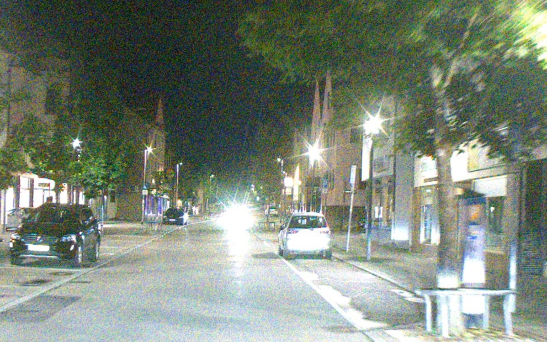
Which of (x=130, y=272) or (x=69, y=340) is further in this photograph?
(x=130, y=272)

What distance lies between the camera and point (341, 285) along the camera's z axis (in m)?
19.6

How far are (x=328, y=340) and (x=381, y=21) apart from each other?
424 cm

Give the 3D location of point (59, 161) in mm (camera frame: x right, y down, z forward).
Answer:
(-8861, -382, 36780)

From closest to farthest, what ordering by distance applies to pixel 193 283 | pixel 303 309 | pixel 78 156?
pixel 303 309, pixel 193 283, pixel 78 156

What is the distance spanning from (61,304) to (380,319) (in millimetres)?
5693

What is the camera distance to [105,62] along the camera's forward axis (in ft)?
159

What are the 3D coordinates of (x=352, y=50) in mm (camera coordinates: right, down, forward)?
(1326, -1931, 15123)

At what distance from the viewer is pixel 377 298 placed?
17150mm

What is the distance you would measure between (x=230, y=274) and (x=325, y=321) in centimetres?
952

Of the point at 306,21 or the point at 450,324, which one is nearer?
the point at 450,324

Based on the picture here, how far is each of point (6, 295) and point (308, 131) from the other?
6381 centimetres

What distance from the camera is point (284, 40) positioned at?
43.4ft

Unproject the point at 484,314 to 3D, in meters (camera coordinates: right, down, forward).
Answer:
(3.37, 2.19, 14.25)

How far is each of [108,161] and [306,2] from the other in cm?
3518

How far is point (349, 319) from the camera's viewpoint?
45.7 feet

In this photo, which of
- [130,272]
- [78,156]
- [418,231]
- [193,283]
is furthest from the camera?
[78,156]

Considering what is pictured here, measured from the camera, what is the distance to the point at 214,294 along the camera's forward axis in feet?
57.3

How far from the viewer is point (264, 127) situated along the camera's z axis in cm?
6439

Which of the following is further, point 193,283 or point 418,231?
point 418,231

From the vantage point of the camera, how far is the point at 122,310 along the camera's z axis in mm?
14643

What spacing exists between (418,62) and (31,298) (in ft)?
27.4

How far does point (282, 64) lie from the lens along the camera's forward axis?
14.6m
